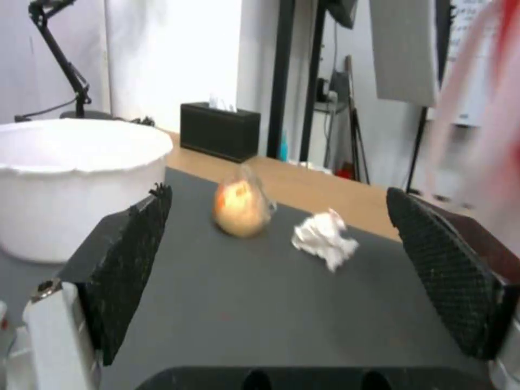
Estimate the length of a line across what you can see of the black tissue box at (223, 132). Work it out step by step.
Physical size ≈ 22.6 cm
Edge pixels: (180, 124), (258, 139)
Size in the image = √((258 - 180)² + (139 - 124)²) = 79 px
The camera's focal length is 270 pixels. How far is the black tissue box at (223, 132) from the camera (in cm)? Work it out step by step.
Distance = focal length × physical size / size in the image = 270 × 22.6 / 79 = 77.2 cm
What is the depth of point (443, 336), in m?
0.286
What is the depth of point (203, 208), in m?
0.465
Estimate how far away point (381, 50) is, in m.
1.667
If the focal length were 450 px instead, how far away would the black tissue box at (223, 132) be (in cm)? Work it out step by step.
Distance = focal length × physical size / size in the image = 450 × 22.6 / 79 = 128.7 cm
